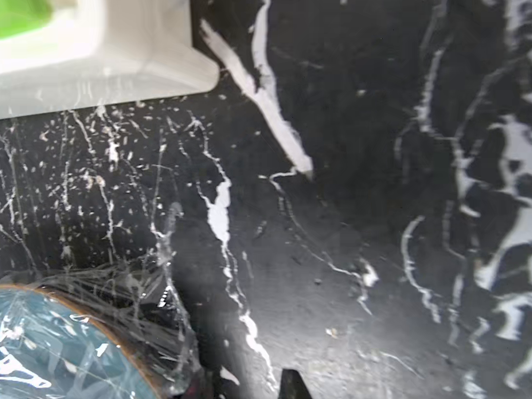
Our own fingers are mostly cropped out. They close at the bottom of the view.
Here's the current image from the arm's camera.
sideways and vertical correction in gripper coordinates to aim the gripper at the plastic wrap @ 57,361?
10.6 cm to the left, 6.8 cm down
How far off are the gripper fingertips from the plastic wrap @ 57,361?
14.0 cm
